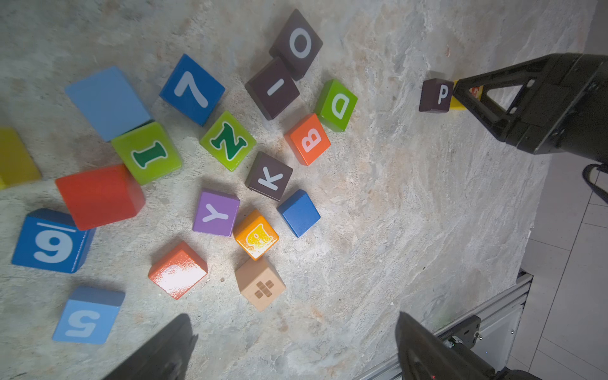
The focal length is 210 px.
Input: For alignment with the yellow block @ (454,104), what lateral step should the arm take?
Output: That's 18 centimeters to the right.
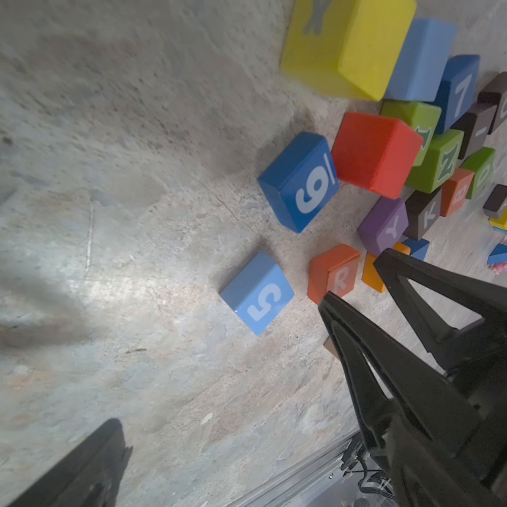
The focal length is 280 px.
Input: For alignment with the yellow block @ (347,36), what lateral step should the arm take?
Output: That's 3 centimeters to the right.
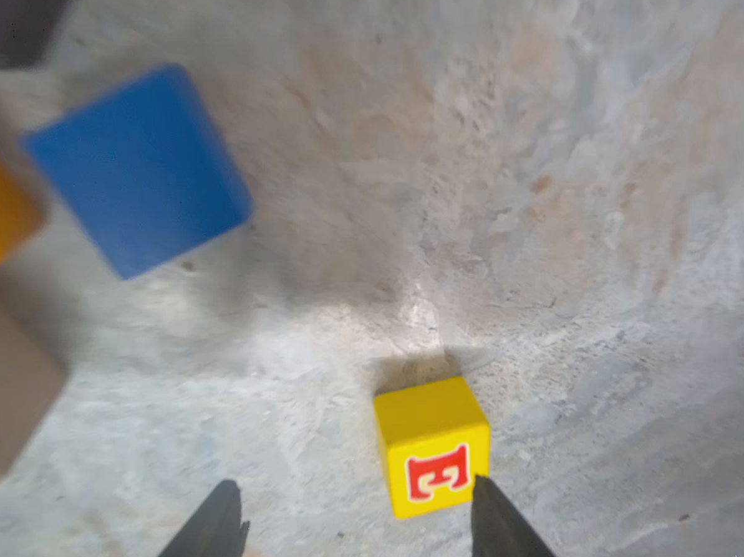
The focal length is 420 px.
Input: For alignment with the yellow block @ (433,424), what lateral step should the arm take?
Output: That's 2 centimeters to the right.
